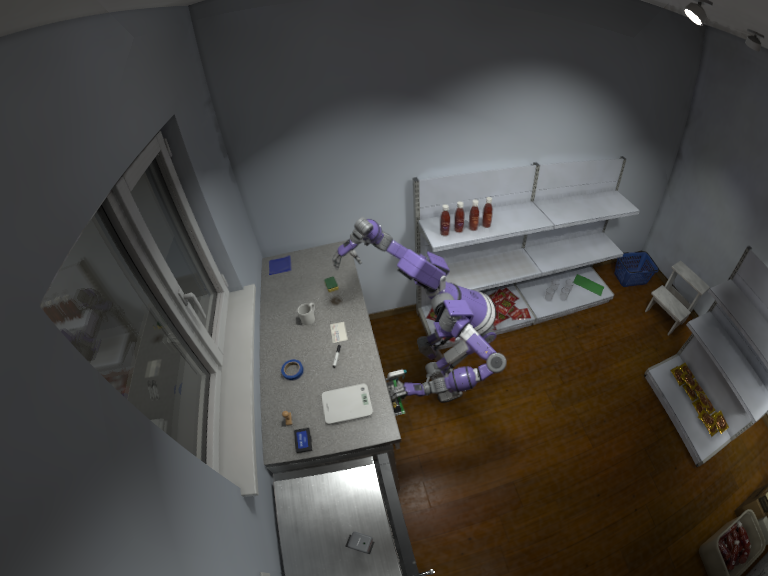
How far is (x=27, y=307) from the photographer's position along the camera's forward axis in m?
0.406

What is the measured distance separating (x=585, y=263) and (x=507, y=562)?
89.94 inches

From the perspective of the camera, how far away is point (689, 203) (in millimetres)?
2610

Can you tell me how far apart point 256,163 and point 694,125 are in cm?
363.3

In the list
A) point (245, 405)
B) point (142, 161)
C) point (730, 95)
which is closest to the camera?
point (142, 161)

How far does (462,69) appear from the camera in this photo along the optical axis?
1.874 meters

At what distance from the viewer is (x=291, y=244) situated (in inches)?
97.72

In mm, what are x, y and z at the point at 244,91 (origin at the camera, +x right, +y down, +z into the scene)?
(-754, -1062, 1710)

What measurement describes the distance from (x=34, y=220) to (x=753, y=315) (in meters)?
3.255

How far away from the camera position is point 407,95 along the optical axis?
6.354ft

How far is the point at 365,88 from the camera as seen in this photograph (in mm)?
1860

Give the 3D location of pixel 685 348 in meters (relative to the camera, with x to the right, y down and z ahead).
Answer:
(2.518, 0.505, 2.344)

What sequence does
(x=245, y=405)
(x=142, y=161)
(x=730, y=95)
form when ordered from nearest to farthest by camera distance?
(x=142, y=161)
(x=245, y=405)
(x=730, y=95)

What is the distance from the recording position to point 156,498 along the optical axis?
63.0 cm

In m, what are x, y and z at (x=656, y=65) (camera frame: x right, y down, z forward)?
(2.116, -1.728, 1.951)

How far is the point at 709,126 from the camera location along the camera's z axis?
2.107 m

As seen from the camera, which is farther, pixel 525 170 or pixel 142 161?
pixel 525 170

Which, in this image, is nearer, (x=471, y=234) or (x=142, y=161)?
(x=142, y=161)

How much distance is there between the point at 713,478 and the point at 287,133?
12.585 feet

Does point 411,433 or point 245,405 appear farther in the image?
point 411,433

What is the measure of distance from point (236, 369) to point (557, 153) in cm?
251.6

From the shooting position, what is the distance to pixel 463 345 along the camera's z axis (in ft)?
7.112

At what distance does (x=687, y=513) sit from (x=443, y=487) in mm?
1847
